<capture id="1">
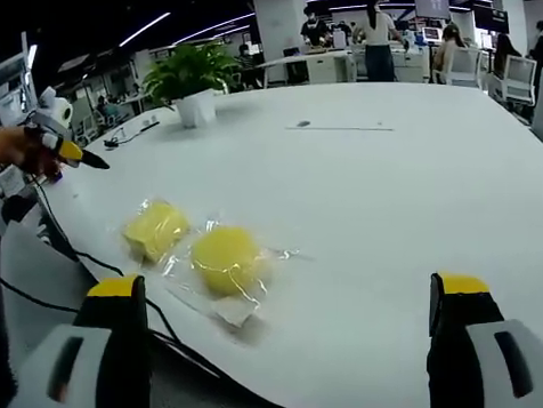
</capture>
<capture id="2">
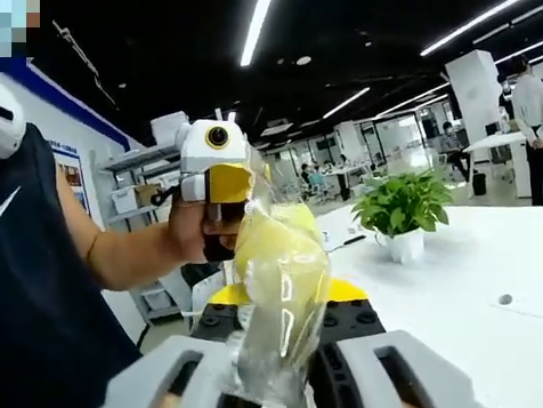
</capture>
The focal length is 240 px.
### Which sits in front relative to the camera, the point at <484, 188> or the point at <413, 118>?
the point at <484, 188>

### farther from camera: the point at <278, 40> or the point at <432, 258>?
the point at <278, 40>

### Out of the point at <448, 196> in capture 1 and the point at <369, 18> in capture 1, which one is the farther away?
the point at <369, 18> in capture 1

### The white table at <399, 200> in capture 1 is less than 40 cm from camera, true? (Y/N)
Y

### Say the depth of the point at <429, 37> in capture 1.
205.2 cm

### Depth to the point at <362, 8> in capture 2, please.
200.7 cm

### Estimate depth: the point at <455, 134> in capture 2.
386.1 cm

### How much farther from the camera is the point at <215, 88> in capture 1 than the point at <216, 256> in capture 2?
49.2 cm

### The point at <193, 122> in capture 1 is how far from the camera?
84.9 cm

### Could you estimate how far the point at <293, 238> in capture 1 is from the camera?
31.5 cm

